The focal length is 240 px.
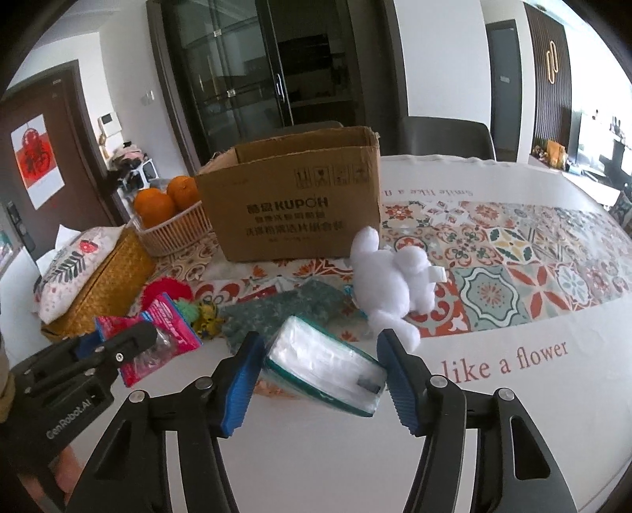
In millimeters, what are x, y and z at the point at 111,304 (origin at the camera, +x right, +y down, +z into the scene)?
(-340, 53, 287)

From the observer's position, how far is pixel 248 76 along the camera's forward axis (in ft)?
3.74

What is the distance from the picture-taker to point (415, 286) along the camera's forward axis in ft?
0.74

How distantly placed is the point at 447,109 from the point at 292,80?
2.45 m

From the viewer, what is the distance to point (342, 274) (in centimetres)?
31.5

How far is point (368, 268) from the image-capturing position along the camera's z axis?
240mm

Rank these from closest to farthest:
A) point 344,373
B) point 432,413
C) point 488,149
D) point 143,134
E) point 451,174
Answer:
point 432,413 → point 344,373 → point 451,174 → point 488,149 → point 143,134

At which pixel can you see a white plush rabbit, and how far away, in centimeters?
(391, 276), 22.5 centimeters

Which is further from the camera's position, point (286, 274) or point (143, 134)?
point (143, 134)

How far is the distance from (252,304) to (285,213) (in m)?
0.12

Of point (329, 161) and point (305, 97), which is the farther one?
point (305, 97)

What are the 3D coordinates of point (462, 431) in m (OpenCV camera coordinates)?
(0.040, 0.045, 0.048)

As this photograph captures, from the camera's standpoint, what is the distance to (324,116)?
279.1 centimetres

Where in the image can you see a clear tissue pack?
[324,365]

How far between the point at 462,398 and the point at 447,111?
163.4 cm

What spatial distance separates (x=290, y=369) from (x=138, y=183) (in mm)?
2000

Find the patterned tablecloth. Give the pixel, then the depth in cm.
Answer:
[514, 256], 28.4 cm

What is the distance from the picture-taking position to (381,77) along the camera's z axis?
46.51 inches

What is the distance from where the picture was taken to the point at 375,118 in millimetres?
1400

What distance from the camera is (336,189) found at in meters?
0.26
